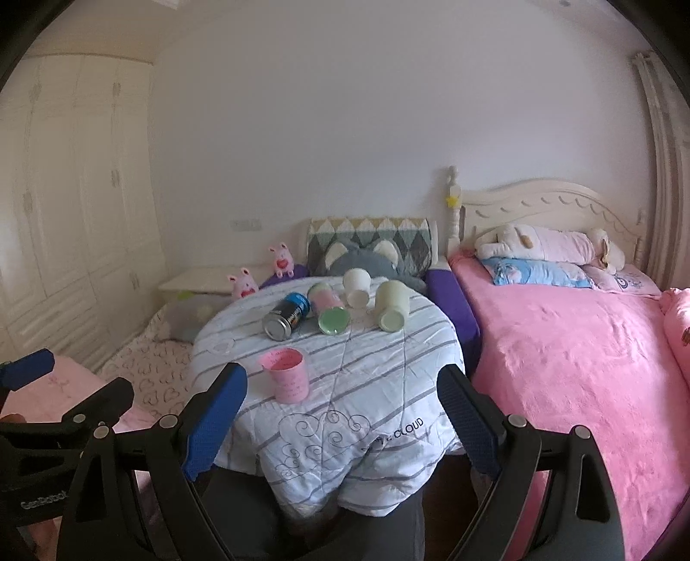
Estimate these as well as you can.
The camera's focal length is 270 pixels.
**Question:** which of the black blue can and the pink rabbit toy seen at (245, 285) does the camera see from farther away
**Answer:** pink rabbit toy

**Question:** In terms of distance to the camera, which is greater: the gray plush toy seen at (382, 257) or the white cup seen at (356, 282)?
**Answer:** gray plush toy

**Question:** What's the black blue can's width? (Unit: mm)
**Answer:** 61

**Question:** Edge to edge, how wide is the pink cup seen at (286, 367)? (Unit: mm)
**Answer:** 49

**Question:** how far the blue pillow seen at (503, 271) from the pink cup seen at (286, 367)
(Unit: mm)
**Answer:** 1089

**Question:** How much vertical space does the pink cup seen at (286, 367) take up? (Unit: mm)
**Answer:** 65

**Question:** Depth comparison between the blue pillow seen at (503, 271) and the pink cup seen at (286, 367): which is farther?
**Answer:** blue pillow

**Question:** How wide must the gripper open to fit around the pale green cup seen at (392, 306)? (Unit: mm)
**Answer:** 70

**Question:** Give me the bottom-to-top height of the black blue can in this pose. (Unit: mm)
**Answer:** 57

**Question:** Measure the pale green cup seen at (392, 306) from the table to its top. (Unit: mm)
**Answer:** 68

